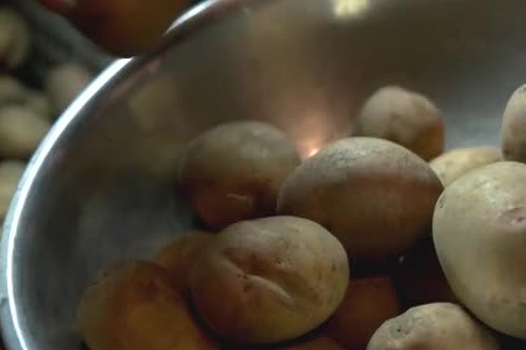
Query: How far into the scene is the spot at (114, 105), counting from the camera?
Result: 0.955 m
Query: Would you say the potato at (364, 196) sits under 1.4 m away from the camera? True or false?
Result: true
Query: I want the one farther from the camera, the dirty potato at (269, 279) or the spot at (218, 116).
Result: the spot at (218, 116)
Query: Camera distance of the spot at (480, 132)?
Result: 0.988 m
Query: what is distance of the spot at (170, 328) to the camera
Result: 0.829 m
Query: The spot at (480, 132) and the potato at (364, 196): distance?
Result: 0.173 m
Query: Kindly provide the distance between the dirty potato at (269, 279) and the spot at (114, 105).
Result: 0.190 m
